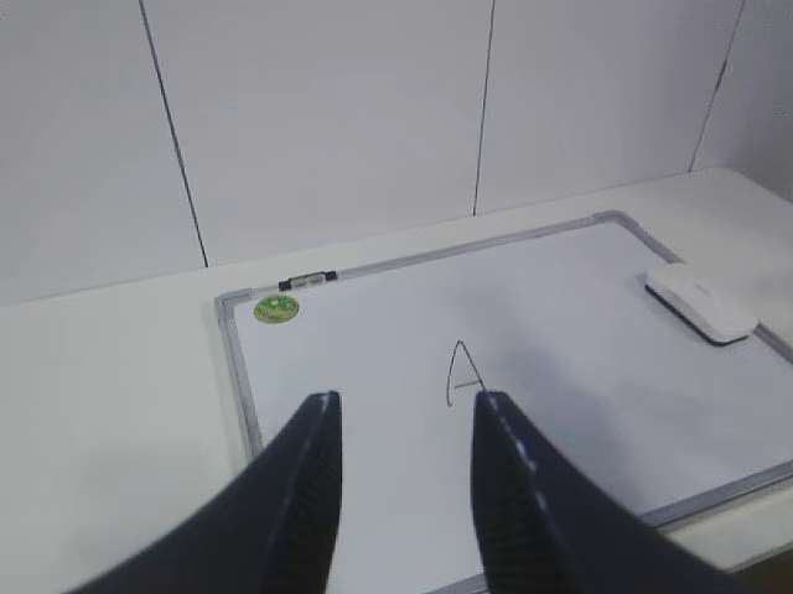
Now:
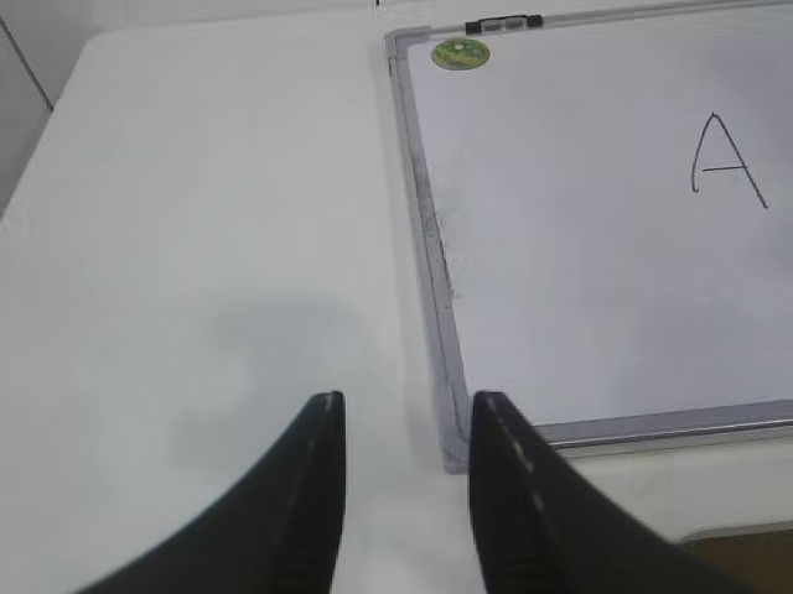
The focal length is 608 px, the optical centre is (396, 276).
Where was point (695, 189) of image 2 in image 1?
[449, 404]
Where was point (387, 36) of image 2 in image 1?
[216, 300]
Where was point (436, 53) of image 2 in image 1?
[258, 310]
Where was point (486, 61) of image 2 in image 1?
[297, 313]
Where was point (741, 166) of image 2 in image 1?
[478, 380]
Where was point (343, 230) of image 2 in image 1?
[193, 484]
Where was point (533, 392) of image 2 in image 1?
out of view
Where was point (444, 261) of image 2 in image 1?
hidden
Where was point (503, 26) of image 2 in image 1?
[308, 282]
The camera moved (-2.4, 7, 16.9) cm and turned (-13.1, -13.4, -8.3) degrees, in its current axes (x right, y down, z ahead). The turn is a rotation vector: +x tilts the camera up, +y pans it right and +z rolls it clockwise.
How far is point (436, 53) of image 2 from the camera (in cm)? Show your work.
Same point in image 1: (258, 310)
Lens distortion: small
Corrected for the turn = (258, 310) rotated by (13.1, 13.4, 8.3) degrees = (408, 161)
Shift in y = 161 − 53 = 108 px
Pixels from centre = 161 − 276 = -115 px
Depth = (focal length × move down − pixels from centre × move ahead) ÷ shift = (608 × 7 − (-115) × 16.9) ÷ 108 = (4256 − (-1943.5)) ÷ 108 = 6199.5 ÷ 108 = 57.4 cm
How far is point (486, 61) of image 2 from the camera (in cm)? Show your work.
Same point in image 1: (297, 313)
Lens distortion: small
Corrected for the turn = (297, 313) rotated by (13.1, 13.4, 8.3) degrees = (446, 169)
Shift in y = 169 − 61 = 108 px
Pixels from centre = 169 − 276 = -107 px
Depth = (focal length × move down − pixels from centre × move ahead) ÷ shift = (608 × 7 − (-107) × 16.9) ÷ 108 = (4256 − (-1808.3)) ÷ 108 = 6064.3 ÷ 108 = 56.2 cm
